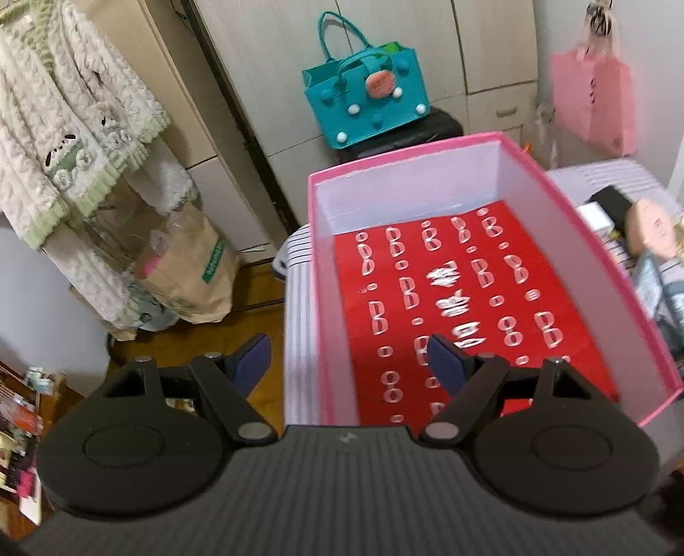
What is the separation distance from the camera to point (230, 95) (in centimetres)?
80.0

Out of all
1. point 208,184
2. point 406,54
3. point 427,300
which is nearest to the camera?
point 427,300

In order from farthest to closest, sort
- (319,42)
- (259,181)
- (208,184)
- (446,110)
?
(259,181) → (208,184) → (446,110) → (319,42)

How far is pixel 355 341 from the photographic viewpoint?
0.918ft

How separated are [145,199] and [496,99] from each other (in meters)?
1.257

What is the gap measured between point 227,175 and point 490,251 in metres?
0.993

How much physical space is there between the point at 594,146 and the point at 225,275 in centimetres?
129.8

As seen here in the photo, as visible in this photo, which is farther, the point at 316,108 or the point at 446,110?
the point at 446,110

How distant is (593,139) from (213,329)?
4.895ft

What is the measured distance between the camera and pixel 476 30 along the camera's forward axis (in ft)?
2.484

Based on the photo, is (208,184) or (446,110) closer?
(446,110)

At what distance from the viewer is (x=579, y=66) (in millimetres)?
605

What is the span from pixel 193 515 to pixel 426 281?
283mm

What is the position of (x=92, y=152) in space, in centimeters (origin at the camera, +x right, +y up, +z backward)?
(-59.1, 26.6, -54.9)

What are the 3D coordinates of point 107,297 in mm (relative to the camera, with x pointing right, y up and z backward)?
(-591, -79, -644)

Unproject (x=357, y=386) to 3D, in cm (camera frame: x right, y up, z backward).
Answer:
(1.1, -10.0, -25.3)

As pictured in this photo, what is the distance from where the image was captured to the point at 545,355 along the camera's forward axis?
0.694ft

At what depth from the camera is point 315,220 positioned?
0.263 meters

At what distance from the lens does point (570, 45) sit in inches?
26.04

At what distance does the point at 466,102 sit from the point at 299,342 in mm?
1011

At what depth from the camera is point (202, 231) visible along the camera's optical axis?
3.231ft

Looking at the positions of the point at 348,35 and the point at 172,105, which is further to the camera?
the point at 172,105

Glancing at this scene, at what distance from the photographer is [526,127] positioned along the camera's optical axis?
103.0 cm
